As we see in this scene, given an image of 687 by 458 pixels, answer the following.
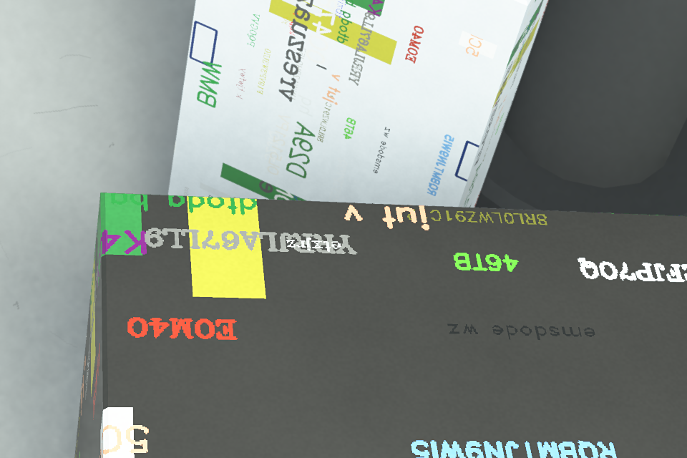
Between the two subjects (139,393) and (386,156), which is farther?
(386,156)

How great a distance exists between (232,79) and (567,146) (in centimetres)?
14.3

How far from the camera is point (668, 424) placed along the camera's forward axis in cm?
28.0

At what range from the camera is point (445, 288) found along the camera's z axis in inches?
11.47

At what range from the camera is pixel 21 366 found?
510mm

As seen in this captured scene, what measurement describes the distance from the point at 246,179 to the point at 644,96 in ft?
0.456

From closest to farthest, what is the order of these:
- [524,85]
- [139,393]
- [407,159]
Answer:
[139,393], [407,159], [524,85]

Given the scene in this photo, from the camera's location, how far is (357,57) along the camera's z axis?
43.3 cm

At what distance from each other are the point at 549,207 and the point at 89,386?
0.895 ft

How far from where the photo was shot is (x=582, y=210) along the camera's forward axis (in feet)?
1.809

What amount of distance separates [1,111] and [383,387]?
341 mm

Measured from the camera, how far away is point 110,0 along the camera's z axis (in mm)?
632

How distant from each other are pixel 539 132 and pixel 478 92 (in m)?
0.134

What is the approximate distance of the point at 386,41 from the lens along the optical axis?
42.5cm

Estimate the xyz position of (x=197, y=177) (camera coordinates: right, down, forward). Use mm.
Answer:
(-45, -16, 491)

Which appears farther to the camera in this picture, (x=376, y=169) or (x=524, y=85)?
(x=524, y=85)

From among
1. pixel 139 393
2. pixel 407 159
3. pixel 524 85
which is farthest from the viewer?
pixel 524 85

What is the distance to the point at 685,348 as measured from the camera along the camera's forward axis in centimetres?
29.2

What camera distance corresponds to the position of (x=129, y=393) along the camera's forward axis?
0.264 metres

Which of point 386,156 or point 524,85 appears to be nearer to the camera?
point 386,156

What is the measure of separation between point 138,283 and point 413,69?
0.545ft

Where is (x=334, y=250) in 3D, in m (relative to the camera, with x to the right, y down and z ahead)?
(-0.002, 0.004, 0.293)

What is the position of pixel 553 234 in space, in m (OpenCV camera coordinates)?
(0.040, 0.001, 0.305)
